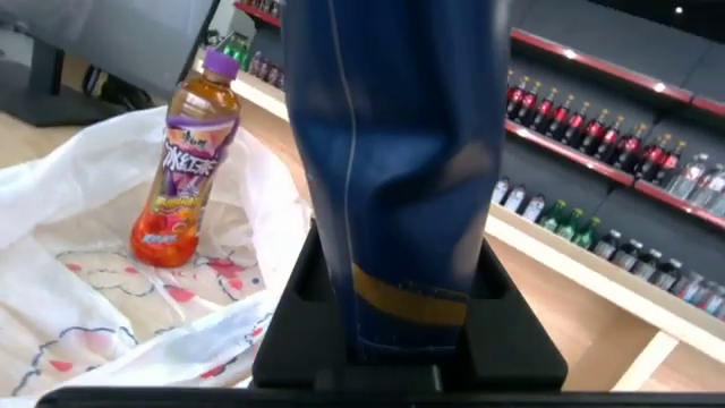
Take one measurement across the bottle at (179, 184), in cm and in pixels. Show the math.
Real span: about 22.3 cm
Edge pixels: (153, 265), (223, 55)
Apparent span = sqrt((223 - 153)^2 + (265 - 55)^2) = 221 px
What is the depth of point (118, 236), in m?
0.395
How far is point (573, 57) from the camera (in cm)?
174.9
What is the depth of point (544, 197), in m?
1.713
